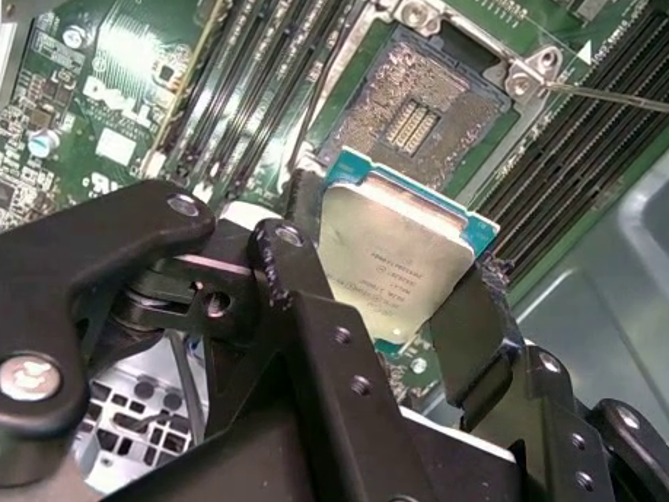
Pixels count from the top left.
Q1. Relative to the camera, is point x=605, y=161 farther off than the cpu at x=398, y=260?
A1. yes

